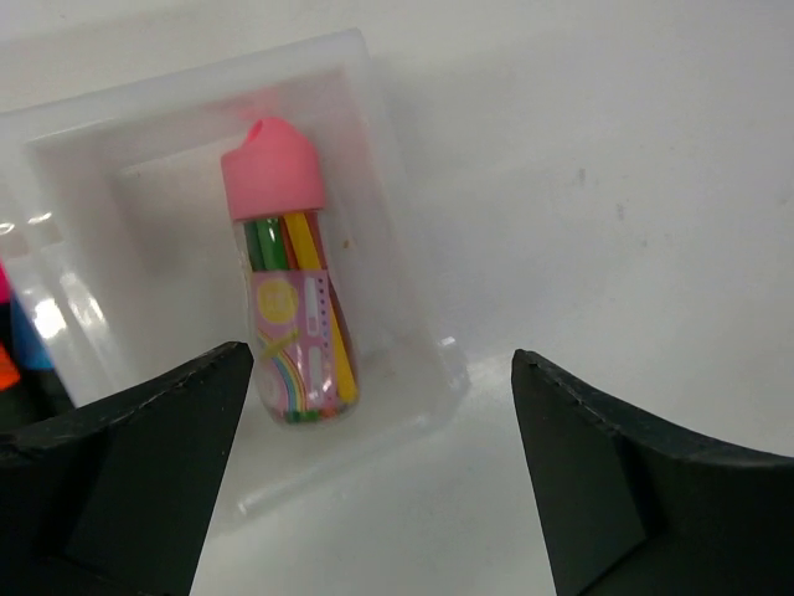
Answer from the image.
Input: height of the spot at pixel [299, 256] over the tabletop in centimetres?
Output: 3.9 cm
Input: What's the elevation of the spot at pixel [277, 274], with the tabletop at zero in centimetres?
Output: 3.8 cm
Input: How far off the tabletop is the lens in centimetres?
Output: 24.5 cm
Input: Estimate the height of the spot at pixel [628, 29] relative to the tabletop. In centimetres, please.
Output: 0.0 cm
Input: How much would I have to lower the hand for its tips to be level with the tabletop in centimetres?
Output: 10.5 cm
